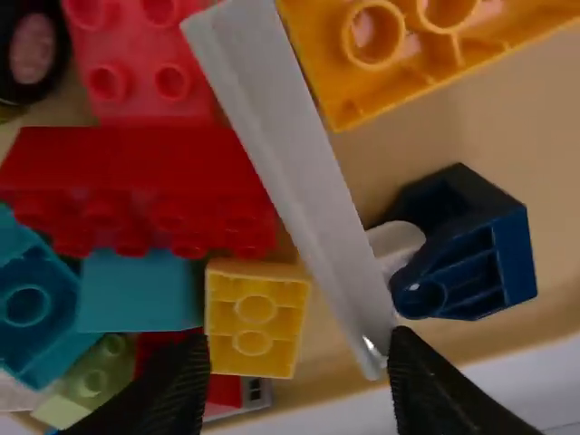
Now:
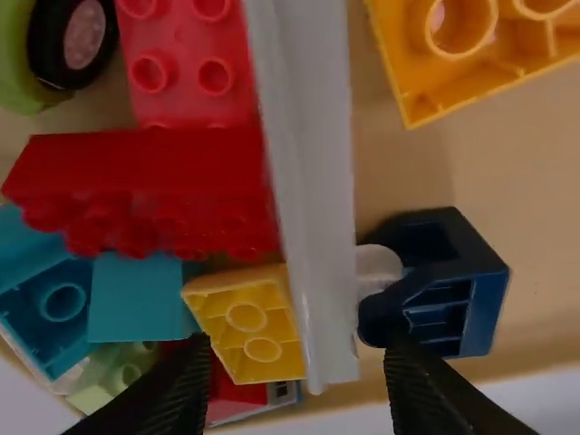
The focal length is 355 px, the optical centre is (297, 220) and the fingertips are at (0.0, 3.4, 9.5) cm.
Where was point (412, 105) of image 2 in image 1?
[339, 112]
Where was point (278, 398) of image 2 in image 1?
[251, 401]
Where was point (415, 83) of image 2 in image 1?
[342, 91]
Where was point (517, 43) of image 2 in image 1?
[431, 54]
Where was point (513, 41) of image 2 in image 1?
[427, 52]
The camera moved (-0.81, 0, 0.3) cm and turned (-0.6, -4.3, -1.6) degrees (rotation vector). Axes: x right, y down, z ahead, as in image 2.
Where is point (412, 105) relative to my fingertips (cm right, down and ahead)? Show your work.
Same point in image 1: (339, 112)
Lens distortion: small
Corrected for the turn = (339, 112) rotated by (0.6, 4.3, 1.6) degrees = (370, 108)
Disparity in x = 370 − 412 = -42 px
Pixels from centre = 370 − 297 = 73 px
Depth = (focal length × move right − pixels from centre × move ahead) / disparity = (355 × (-0.81) − 73 × 0.3) / (-42) = (-287.55 − 21.9) / (-42) = -309.45 / (-42) = 7.4 cm
Right of the camera = (x − centre x) × depth / focal length = (412 − 297) × 7.4 / 355 = 2.4 cm
Down from the camera = (y − centre y) × depth / focal length = (105 − 220) × 7.4 / 355 = -2.4 cm
Offset = (right, down, depth) − fingertips = (2.4, -2.4, 7.4) − (0.0, 3.4, 9.5) = (2.4, -5.8, -2.1) cm
Between the fingers? no
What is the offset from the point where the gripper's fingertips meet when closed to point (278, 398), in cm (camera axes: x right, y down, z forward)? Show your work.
Same point in image 1: (251, 401)
Lens distortion: small
Corrected for the turn = (251, 401) rotated by (0.6, 4.3, 1.6) degrees = (273, 394)
Disparity in x = 273 − 278 = -5 px, too small to triangulate
Depth ≈ 14.5 cm
Right of the camera = (x − centre x) × depth / focal length = (278 − 297) × 14.5 / 355 = -0.8 cm
Down from the camera = (y − centre y) × depth / focal length = (398 − 220) × 14.5 / 355 = 7.3 cm
Offset = (right, down, depth) − fingertips = (-0.8, 7.3, 14.5) − (0.0, 3.4, 9.5) = (-0.8, 3.9, 5.0) cm
Between the fingers? no
